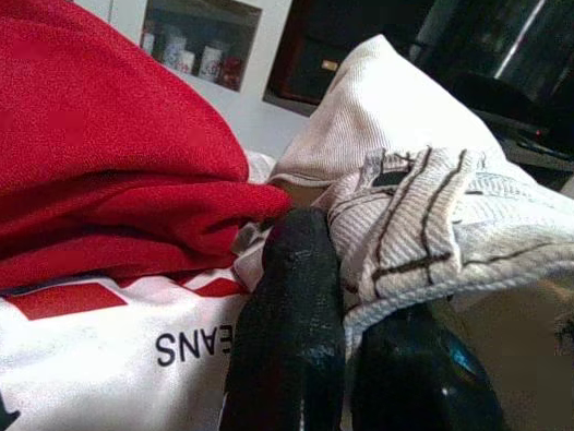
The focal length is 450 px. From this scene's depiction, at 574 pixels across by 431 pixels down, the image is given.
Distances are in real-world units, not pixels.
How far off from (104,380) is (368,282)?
0.224 ft

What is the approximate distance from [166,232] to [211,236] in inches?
0.46

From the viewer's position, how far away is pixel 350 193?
0.297 feet

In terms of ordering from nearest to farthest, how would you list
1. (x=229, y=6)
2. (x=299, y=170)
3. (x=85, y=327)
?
(x=85, y=327)
(x=299, y=170)
(x=229, y=6)

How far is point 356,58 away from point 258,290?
0.420 ft

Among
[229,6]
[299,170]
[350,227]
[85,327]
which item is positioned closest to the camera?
[350,227]

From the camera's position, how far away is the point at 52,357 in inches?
3.86

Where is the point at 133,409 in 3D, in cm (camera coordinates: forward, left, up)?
(10.1, 3.4, -4.3)

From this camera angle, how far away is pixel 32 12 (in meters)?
0.123

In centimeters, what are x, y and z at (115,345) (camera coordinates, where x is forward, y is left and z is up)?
(10.5, 4.0, -3.0)

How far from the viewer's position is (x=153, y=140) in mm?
106

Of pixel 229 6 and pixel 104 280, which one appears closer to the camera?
pixel 104 280

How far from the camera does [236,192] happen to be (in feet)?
0.393

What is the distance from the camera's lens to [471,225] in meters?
0.066

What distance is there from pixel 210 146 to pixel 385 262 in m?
0.069

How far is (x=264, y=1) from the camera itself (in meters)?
0.988

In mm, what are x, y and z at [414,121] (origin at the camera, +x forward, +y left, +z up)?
(138, -40, 29)

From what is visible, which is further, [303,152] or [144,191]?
[303,152]

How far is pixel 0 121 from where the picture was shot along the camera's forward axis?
0.092 meters

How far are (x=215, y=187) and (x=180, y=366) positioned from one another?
45 mm

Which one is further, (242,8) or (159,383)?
(242,8)

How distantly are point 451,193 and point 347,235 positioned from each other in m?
0.018

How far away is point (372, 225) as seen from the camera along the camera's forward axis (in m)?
0.074
